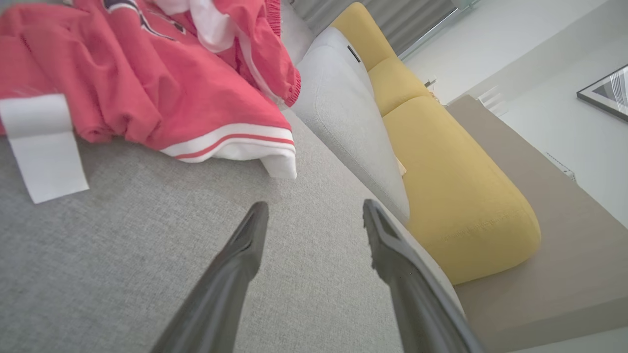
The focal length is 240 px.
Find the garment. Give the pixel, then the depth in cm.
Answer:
(162, 92), 15.1 cm

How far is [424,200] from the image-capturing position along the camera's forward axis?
3.124 feet

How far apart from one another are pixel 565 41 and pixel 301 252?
2369 millimetres

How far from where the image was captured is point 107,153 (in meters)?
0.15

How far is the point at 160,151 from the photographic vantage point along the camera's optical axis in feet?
0.56

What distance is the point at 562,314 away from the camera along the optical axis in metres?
0.70

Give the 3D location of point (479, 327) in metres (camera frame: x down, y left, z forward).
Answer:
(0.493, -0.575, 0.808)

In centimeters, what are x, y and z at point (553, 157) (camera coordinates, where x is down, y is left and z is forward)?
(-16.2, -133.4, 127.7)

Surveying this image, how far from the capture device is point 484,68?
1.81 m

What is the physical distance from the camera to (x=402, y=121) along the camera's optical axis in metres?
1.50

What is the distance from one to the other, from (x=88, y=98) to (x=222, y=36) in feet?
0.36

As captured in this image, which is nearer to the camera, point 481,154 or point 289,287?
point 289,287

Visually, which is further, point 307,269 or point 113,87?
point 307,269

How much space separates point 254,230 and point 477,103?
201.3 cm

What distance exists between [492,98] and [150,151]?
7.235ft

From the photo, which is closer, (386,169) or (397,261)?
(397,261)

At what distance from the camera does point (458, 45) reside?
235.3 cm

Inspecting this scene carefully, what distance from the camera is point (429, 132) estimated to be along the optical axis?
123.5cm
